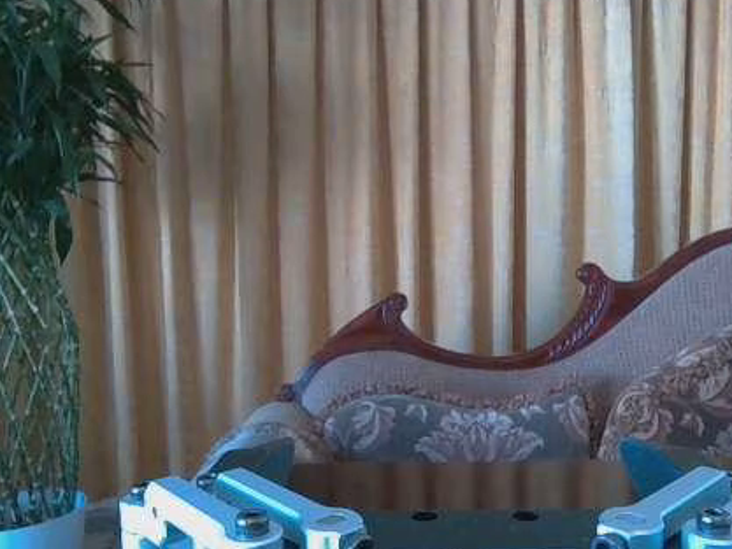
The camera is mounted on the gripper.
- What depth does the camera see the spot at pixel 450,114 at, in metres? A rough figure will do.
- About 2.5 metres.
- If you measured straight from the spot at pixel 646,214 to the spot at pixel 136,363 with a ruler, what would you get, in metres? A rough figure will do.
- About 1.9 metres.
- So how far is the spot at pixel 62,539 from the spot at pixel 257,28, in metres? A rough figure will do.
- About 1.7 metres.
- Depth check: which is nearer the camera, the spot at pixel 85,385 or the spot at pixel 62,539?
- The spot at pixel 62,539.
- Which is further off, the spot at pixel 48,216 or the spot at pixel 646,214?
- The spot at pixel 646,214.
